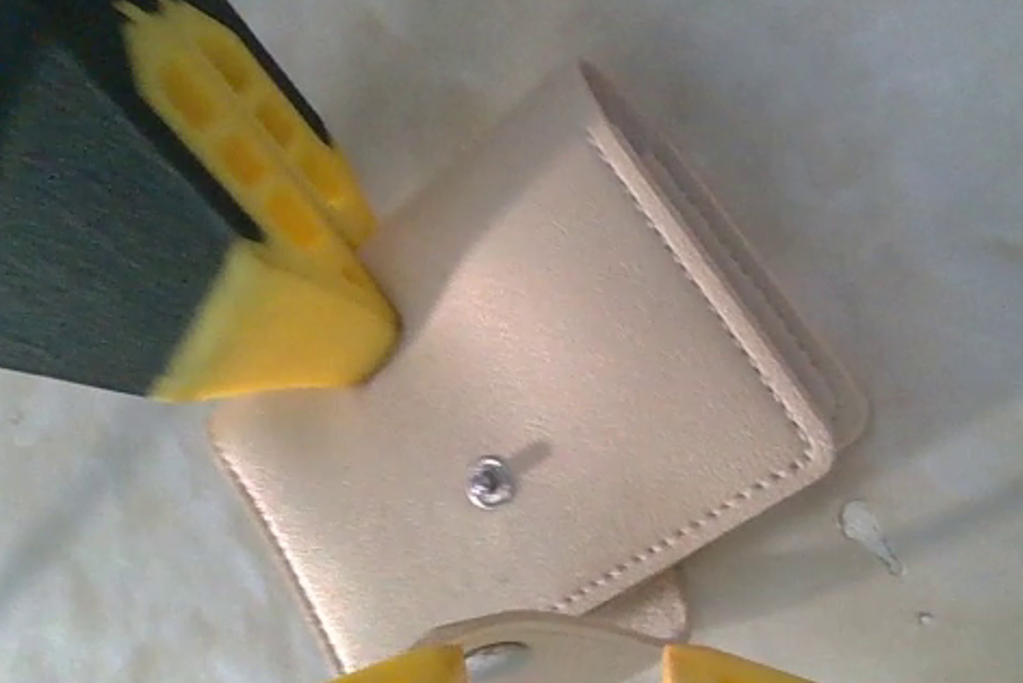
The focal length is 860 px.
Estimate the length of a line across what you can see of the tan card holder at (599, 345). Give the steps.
True span ~ 10.5 cm
Edges: (315, 617), (744, 244)
Apparent span = sqrt((744 - 315)**2 + (617 - 244)**2) = 568 px
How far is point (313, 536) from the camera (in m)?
0.162
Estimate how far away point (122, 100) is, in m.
0.114
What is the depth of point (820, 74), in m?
0.134
